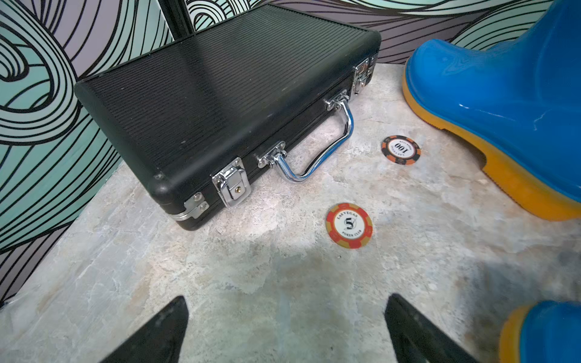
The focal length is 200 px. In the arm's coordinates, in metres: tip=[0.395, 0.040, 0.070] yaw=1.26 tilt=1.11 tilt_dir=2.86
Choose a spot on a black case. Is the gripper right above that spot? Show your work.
Black case: pixel (220, 103)
Going straight down, the gripper lands at: (292, 317)
Offset right in the picture ≈ -0.059 m
Offset up in the picture ≈ 0.149 m
Picture right, in the arm's axes = (cos(yaw), sin(yaw)) = (cos(1.26), sin(1.26)) = (0.306, 0.952)
Picture up, in the arm's axes = (-sin(yaw), cos(yaw)) = (-0.952, 0.306)
Move = offset right × picture right + offset up × picture up = -0.059 × (0.306, 0.952) + 0.149 × (-0.952, 0.306) = (-0.160, -0.011) m
Target = tip + move = (0.395, 0.040) + (-0.160, -0.011) = (0.235, 0.029) m
Length of the move = √((-0.160)² + (-0.011)²) = 0.160 m
Lined up (within 0.02 m)? 0.160 ≥ 0.02, so no
